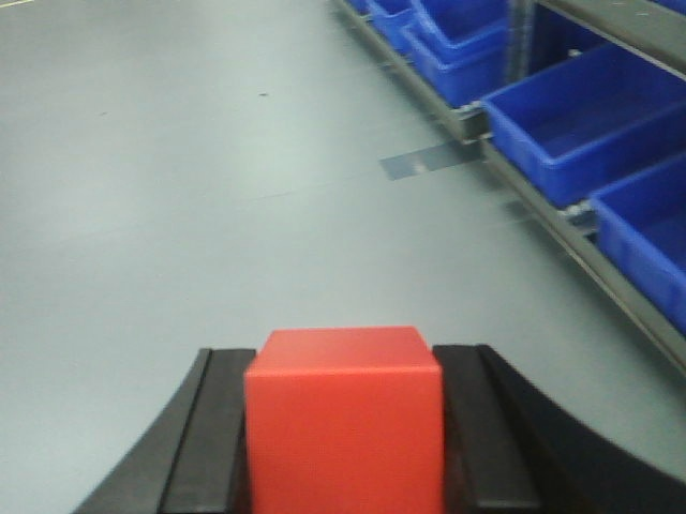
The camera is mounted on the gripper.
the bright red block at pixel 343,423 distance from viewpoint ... 9.8 cm
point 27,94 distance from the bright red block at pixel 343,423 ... 316.6 cm
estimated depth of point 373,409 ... 9.8 cm
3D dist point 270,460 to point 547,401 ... 5.2 cm
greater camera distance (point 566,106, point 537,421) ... point 566,106
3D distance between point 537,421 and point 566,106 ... 159.1 cm
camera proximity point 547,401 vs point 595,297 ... point 547,401
